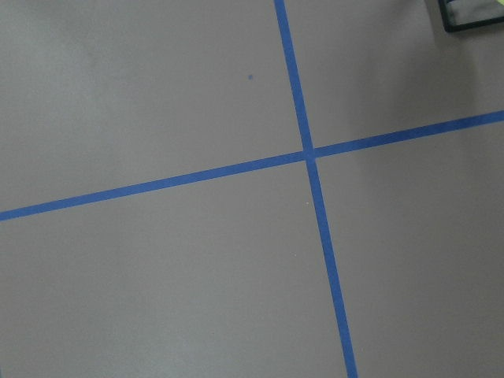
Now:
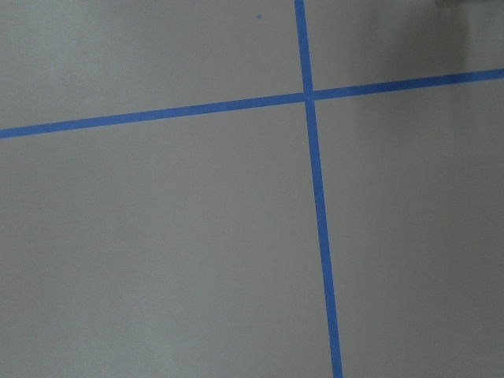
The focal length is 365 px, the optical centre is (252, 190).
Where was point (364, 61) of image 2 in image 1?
[364, 112]
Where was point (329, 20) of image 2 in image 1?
[324, 73]
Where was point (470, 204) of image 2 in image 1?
[495, 256]
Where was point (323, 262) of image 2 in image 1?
[340, 327]
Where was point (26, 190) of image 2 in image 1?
[37, 269]
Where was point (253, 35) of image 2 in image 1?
[247, 96]
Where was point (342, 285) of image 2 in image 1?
[363, 350]
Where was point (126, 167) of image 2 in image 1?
[131, 240]
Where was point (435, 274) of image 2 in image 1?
[463, 334]
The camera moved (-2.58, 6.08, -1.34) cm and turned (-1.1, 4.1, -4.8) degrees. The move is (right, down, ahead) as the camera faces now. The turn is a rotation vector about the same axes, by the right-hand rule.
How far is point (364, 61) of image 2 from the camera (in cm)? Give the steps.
Match in image 1: (364, 112)
Lens distortion: small
Without the rotation = (364, 112) rotated by (1.1, -4.1, 4.8) degrees = (343, 115)
Disparity in y = 115 − 61 = 54 px
Pixels from centre = 115 − 190 = -75 px
Depth = (focal length × move down − pixels from centre × move ahead) ÷ disparity = (365 × 6.08 − (-75) × (-1.34)) ÷ 54 = (2219.2 − 100.5) ÷ 54 = 2118.7 ÷ 54 = 39.2 cm
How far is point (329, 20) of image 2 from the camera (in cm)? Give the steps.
Match in image 1: (324, 73)
Lens distortion: small
Without the rotation = (324, 73) rotated by (1.1, -4.1, 4.8) degrees = (307, 72)
Disparity in y = 72 − 20 = 52 px
Pixels from centre = 72 − 190 = -118 px
Depth = (focal length × move down − pixels from centre × move ahead) ÷ disparity = (365 × 6.08 − (-118) × (-1.34)) ÷ 52 = (2219.2 − 158.12) ÷ 52 = 2061.08 ÷ 52 = 39.6 cm
